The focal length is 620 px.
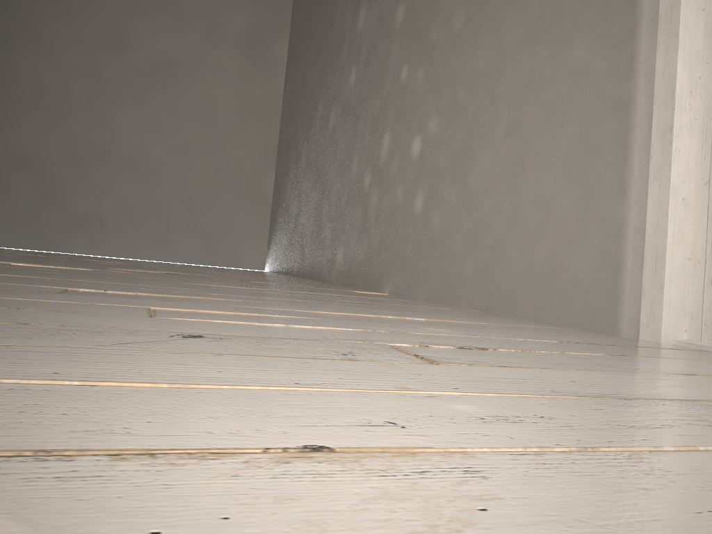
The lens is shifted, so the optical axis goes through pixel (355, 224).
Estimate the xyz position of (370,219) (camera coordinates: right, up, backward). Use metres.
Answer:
(0.07, 0.03, -3.04)

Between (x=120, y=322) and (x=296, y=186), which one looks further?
(x=296, y=186)

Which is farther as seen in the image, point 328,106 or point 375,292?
point 328,106

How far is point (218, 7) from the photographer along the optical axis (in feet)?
18.1

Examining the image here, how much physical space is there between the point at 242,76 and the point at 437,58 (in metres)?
3.42

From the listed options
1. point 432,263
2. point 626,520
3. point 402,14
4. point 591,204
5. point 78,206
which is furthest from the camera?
point 78,206

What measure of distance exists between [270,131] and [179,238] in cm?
126

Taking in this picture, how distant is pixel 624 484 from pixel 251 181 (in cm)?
538

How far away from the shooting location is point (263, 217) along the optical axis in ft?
18.3

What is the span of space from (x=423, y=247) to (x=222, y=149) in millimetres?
3480

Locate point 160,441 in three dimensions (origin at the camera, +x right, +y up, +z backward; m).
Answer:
(-0.10, -0.11, -0.32)

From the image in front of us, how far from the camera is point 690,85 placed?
138 centimetres

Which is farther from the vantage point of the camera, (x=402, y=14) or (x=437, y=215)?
(x=402, y=14)

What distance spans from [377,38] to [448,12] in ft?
2.81

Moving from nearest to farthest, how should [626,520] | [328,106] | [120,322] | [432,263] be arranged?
1. [626,520]
2. [120,322]
3. [432,263]
4. [328,106]

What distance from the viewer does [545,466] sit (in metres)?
0.34

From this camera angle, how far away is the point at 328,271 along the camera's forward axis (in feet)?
11.9

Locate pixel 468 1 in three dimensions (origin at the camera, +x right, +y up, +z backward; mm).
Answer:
(421, 834, -2290)

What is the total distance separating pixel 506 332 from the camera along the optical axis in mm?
1215

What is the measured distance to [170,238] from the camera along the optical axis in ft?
17.4

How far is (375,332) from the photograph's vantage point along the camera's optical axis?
99 cm

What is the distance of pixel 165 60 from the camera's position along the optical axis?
5.36m

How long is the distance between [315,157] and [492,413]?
3.85 meters
